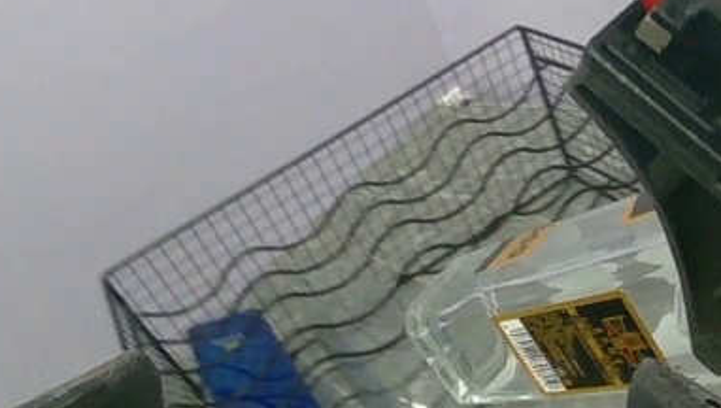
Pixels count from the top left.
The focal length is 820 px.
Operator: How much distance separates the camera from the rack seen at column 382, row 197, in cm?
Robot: 82.2 cm.
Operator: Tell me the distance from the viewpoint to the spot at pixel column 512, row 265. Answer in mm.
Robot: 340 mm.
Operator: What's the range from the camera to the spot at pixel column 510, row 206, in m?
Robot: 0.719 m.
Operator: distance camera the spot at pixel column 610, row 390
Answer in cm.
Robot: 31.7 cm.
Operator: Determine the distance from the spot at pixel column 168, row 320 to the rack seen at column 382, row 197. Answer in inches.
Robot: 9.4 in.
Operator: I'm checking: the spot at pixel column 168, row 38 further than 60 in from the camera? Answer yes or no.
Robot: No.
